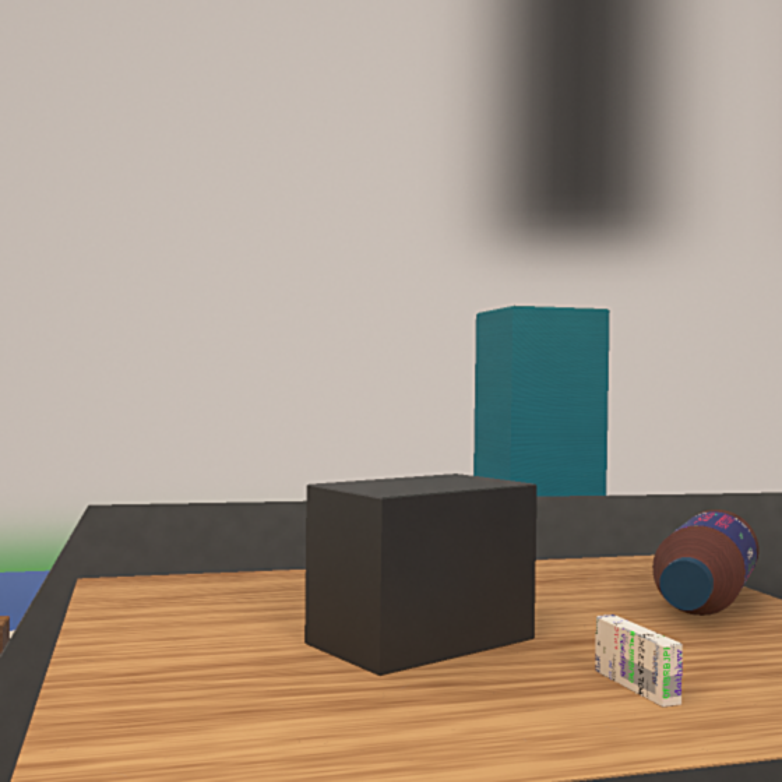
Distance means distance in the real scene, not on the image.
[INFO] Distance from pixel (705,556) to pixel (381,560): 0.229m
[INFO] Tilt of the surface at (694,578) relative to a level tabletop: 90 degrees
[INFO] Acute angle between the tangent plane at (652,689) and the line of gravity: 0 degrees
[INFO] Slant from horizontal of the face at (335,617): 90 degrees
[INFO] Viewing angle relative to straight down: 89 degrees
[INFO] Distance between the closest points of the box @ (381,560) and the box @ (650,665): 0.059m
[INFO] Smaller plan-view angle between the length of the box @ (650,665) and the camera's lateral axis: 69 degrees
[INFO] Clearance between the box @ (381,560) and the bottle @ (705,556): 0.085m
